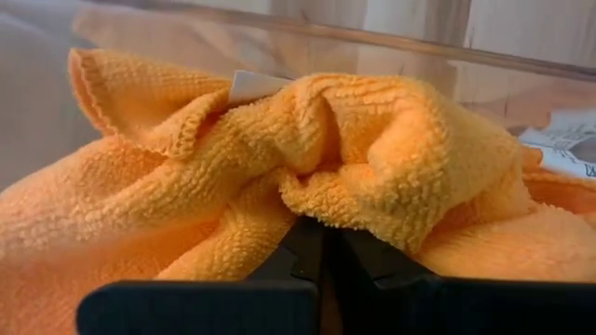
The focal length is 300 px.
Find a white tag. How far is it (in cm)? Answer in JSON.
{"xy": [253, 85], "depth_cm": 9.2}
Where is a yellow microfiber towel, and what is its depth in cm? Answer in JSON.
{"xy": [172, 201], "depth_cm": 8.1}
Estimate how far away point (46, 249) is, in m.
0.084
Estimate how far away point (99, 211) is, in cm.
8.2
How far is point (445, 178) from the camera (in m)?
0.077
